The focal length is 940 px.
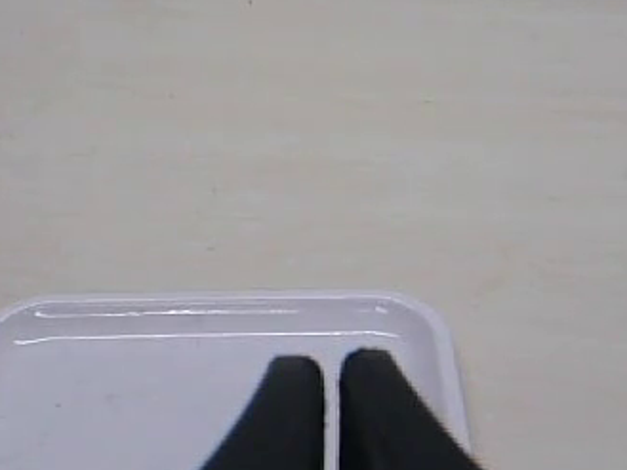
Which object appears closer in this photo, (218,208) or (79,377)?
(79,377)

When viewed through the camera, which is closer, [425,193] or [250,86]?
[425,193]

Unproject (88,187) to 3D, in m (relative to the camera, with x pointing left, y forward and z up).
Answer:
(0.118, 0.491, 0.025)

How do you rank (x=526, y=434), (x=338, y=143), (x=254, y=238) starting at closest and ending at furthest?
(x=526, y=434) < (x=254, y=238) < (x=338, y=143)

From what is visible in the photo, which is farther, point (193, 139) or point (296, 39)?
point (296, 39)

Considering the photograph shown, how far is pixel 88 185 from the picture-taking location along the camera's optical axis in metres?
0.492

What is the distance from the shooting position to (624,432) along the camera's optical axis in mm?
359

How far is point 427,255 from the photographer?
44.2 cm

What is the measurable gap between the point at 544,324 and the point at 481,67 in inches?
9.33

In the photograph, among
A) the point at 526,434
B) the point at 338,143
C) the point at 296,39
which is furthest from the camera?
the point at 296,39

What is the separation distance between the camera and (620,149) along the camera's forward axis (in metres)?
0.515

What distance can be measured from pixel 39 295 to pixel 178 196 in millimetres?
93

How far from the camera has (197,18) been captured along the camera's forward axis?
2.162ft

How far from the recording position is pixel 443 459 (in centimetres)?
8.8

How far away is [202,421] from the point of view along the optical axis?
36.5cm

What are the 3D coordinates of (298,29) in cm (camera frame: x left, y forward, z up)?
(1.1, 64.3, 14.2)

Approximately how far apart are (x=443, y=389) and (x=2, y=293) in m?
0.201

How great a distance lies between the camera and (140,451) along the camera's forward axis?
354 millimetres

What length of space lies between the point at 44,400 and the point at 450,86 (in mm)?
317

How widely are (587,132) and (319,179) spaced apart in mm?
158

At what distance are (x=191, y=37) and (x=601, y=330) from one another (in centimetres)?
35.5

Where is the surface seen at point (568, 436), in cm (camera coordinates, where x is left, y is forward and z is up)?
(-9.5, 35.7, -7.5)

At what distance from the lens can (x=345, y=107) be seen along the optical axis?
554 millimetres
